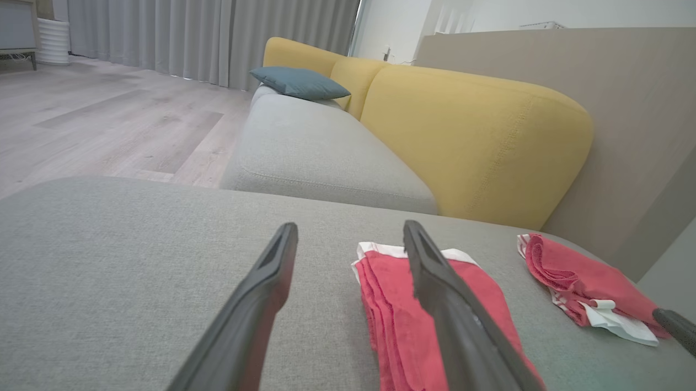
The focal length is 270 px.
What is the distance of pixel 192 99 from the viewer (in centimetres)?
236.6

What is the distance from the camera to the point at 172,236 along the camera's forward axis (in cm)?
28.9

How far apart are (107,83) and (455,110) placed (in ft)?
9.069

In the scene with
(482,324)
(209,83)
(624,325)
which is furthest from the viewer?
(209,83)

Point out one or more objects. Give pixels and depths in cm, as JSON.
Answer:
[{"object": "blue pillow", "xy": [299, 81], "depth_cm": 162.4}]

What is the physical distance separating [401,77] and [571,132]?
0.767 metres

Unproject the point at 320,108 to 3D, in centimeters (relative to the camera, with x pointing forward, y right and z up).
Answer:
(136.3, -13.9, 43.3)

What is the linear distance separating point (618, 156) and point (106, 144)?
190.4 cm

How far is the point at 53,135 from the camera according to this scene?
117.3cm

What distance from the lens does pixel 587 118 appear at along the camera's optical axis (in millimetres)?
665

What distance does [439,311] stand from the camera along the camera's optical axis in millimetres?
73

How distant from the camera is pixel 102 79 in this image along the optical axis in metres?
2.242

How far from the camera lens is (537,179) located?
687 mm

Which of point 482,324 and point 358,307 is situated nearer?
point 482,324

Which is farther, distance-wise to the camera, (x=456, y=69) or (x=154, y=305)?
(x=456, y=69)

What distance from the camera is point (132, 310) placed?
20.3 centimetres

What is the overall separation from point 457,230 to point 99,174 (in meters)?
1.266

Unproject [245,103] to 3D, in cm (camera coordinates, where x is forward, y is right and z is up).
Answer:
(280.3, -105.9, 95.2)
